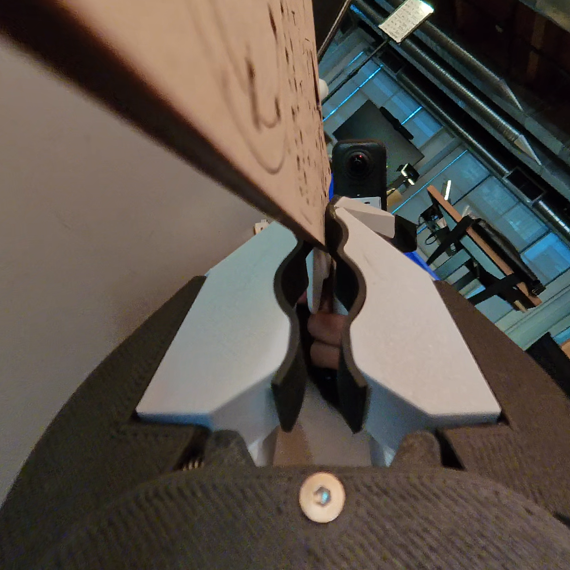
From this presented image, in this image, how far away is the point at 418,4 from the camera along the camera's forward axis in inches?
91.91

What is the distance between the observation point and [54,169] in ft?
0.675

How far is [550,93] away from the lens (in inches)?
151.40

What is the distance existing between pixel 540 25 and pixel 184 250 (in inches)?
181.48

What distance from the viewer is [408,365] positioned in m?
0.073

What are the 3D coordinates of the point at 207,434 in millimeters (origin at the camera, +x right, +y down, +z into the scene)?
(-12, 24, 68)

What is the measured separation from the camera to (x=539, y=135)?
4.151 m

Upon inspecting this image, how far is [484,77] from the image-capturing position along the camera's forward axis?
433.2 centimetres

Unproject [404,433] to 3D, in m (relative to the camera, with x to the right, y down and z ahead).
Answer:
(0.022, 0.026, 0.070)

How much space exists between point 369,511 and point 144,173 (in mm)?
279

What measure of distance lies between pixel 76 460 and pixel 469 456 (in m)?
0.060

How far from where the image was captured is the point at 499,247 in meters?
1.603

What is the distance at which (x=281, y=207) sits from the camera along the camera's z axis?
0.218 feet

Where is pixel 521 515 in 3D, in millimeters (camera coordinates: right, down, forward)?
(31, 29, 49)

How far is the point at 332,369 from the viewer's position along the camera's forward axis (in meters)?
0.276

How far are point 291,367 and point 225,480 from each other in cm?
2.3
